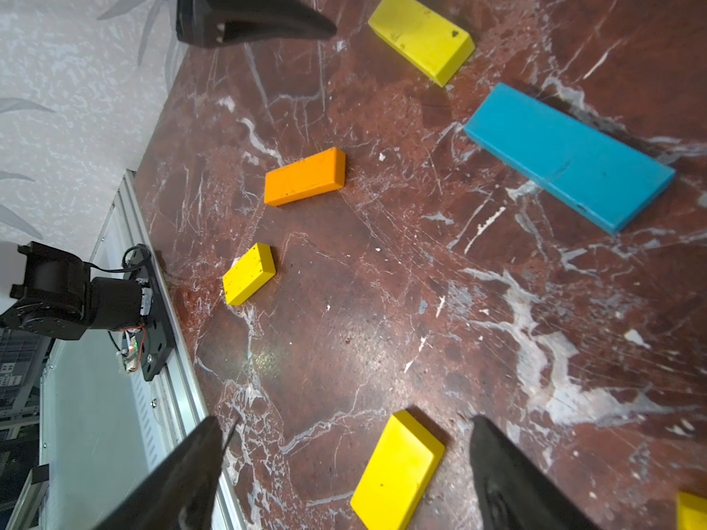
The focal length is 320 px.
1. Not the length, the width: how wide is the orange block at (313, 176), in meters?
~0.032 m
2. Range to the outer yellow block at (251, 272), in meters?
~0.294 m
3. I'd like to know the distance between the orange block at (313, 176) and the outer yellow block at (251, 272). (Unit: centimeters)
~10.2 cm
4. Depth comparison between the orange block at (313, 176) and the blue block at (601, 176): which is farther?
the orange block
